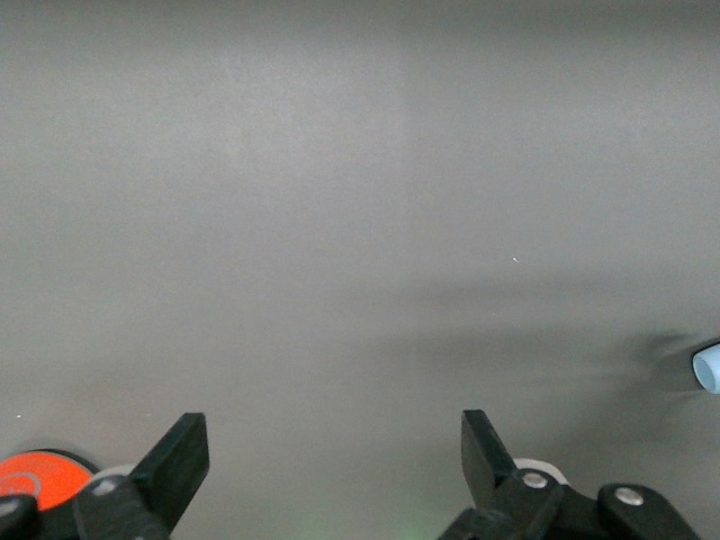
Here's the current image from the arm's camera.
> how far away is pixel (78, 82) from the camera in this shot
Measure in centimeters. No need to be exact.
The camera is 52 centimeters from pixel (78, 82).
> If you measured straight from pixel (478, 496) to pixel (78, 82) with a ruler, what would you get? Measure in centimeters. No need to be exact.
Looks like 62 centimeters.
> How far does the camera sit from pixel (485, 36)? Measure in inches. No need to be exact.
I'd estimate 20 inches.
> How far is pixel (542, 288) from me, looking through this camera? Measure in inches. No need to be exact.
Pixel (542, 288) sits about 23 inches away.
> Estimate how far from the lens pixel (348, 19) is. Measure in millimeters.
Roughly 506 millimeters from the viewpoint.
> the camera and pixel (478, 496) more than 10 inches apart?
Nope.
